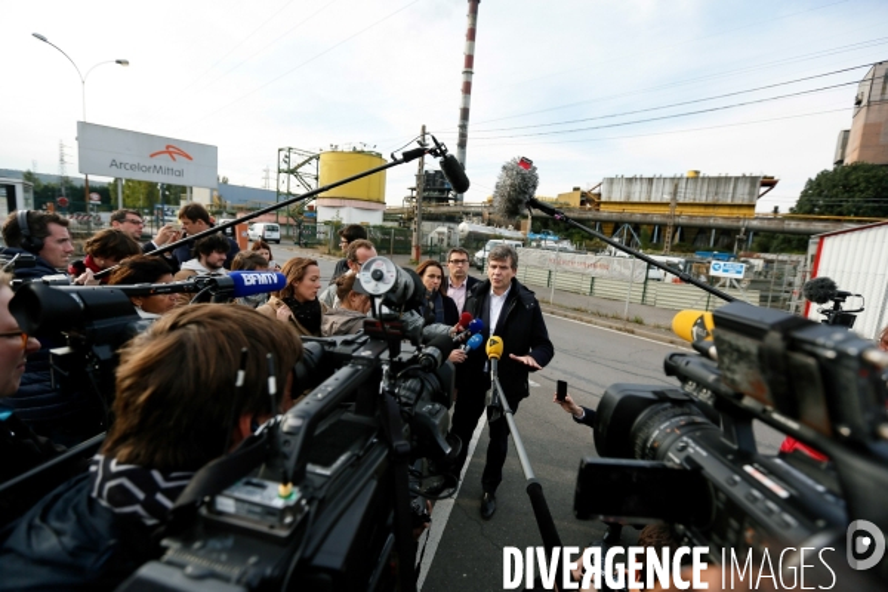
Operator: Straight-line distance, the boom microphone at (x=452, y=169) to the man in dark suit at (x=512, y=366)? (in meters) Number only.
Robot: 1.33
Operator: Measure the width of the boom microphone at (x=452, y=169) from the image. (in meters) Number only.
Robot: 0.10
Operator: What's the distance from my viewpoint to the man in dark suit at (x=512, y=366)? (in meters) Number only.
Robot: 3.15
